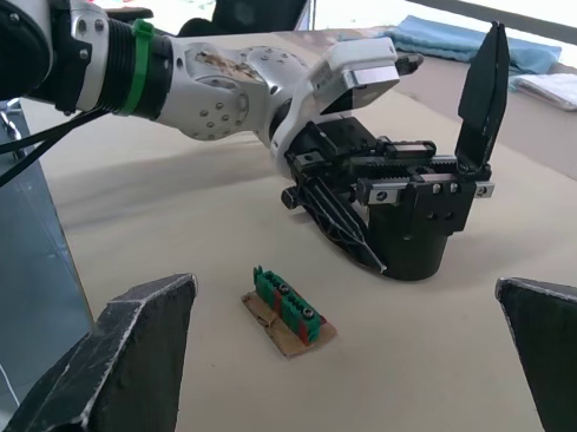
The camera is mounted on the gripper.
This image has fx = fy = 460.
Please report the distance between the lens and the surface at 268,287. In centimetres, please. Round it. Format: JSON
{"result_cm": 24}
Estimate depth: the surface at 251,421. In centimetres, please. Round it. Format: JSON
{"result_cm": 19}
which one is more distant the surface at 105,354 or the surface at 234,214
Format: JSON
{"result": "surface at 234,214"}
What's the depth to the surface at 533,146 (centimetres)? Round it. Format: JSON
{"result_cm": 45}
